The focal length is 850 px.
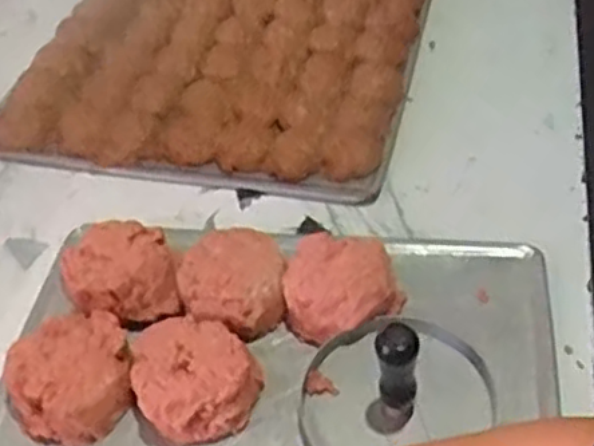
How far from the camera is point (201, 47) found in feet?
2.425

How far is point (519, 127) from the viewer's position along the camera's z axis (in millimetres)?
648

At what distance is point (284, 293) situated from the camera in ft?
1.700

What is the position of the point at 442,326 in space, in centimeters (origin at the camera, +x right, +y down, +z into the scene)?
(8.8, 6.3, 51.4)

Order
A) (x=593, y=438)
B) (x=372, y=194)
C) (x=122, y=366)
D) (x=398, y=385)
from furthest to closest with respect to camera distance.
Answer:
1. (x=372, y=194)
2. (x=122, y=366)
3. (x=398, y=385)
4. (x=593, y=438)

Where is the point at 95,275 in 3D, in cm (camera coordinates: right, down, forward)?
(-12.6, 3.3, 54.2)

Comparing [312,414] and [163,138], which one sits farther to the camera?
[163,138]

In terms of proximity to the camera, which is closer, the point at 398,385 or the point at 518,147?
the point at 398,385

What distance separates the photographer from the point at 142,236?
22.09 inches

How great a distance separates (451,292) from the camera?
1.773 feet

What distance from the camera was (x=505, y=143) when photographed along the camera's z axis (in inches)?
25.42

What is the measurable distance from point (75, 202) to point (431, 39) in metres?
0.330

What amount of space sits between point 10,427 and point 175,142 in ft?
0.818

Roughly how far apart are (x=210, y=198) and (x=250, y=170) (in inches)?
1.54

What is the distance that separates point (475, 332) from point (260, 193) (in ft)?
0.646

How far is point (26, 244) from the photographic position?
24.05 inches

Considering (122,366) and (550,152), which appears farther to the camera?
(550,152)

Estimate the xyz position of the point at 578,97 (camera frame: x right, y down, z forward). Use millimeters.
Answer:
(232, -104, 688)

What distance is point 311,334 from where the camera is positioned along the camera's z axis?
1.680 ft

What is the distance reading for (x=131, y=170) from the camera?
0.647 m

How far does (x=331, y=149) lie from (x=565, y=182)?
0.570 feet

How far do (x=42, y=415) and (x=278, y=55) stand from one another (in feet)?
1.198

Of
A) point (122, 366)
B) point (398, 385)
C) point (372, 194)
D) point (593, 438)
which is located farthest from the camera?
point (372, 194)
